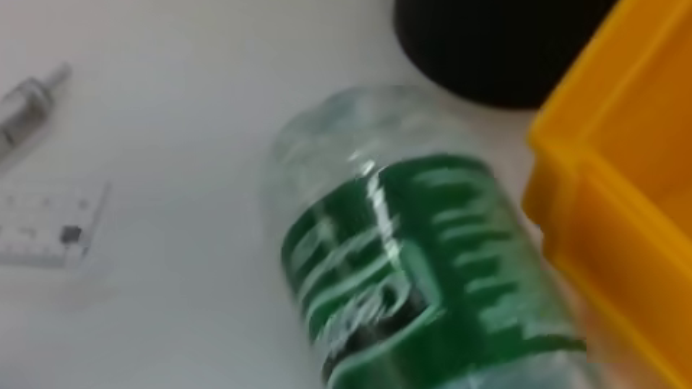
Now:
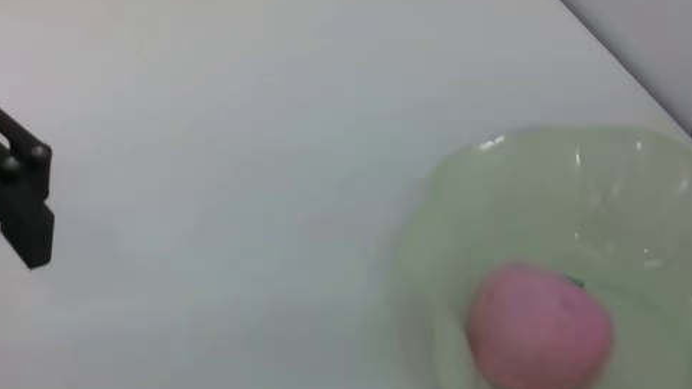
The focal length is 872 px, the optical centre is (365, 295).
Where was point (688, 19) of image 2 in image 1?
out of view
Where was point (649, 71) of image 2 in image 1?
out of view
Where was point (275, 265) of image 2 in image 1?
out of view
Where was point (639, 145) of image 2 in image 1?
out of view
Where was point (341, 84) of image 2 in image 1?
out of view
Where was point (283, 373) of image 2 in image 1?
out of view
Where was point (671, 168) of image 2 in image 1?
out of view
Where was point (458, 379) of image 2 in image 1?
out of view
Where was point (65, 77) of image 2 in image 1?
out of view
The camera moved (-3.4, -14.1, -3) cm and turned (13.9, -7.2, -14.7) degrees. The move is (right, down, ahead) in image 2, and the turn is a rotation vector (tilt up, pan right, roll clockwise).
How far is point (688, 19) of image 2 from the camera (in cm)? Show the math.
Same point in image 1: out of view, so can't triangulate
Estimated depth ≈ 54.3 cm
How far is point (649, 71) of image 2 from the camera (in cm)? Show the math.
Same point in image 1: out of view, so can't triangulate
Estimated depth ≈ 58.6 cm
